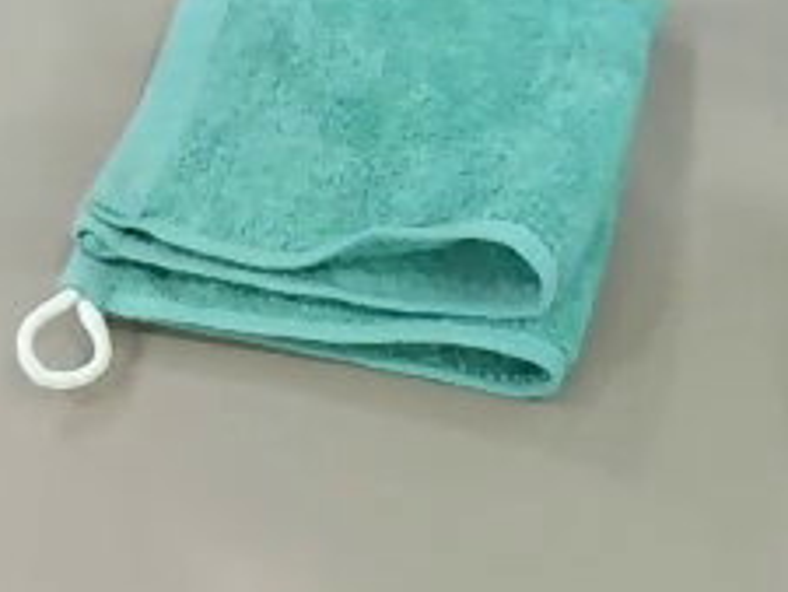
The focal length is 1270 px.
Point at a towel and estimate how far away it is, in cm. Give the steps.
Pixel: (365, 169)
Opposite edges: (125, 135), (611, 242)
Size in the image = √((611 − 125)² + (242 − 135)²) = 498 px
Real size ≈ 17.2 cm
Distance = focal length × real size / size in the image = 1270 × 17.2 / 498 = 43.9 cm
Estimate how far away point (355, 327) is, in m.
0.381
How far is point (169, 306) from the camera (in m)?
0.386
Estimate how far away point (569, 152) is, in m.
0.424
